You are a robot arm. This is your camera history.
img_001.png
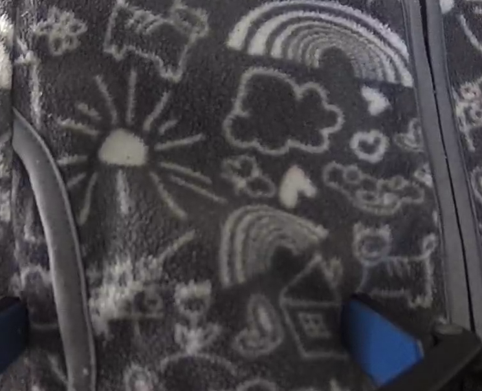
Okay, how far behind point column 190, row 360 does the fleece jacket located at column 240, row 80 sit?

0.026 m

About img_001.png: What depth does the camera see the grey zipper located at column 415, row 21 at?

0.166 m

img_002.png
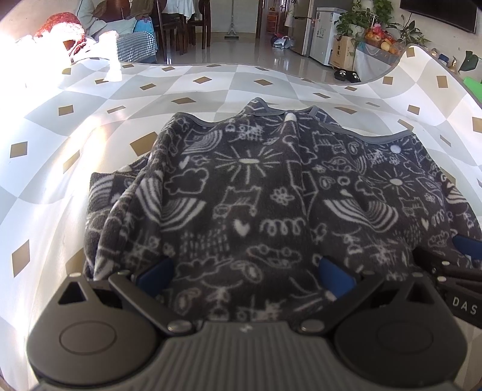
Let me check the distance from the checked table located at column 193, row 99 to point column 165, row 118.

0.113 m

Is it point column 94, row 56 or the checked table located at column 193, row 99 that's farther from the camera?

Point column 94, row 56

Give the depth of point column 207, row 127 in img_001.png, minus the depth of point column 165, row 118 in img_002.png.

-0.181 m

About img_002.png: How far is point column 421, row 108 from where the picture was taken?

0.517 m

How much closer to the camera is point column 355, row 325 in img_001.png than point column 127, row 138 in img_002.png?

0.164 m

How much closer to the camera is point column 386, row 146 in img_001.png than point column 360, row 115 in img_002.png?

0.234 m

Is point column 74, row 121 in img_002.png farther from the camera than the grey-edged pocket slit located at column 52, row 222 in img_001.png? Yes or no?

Yes

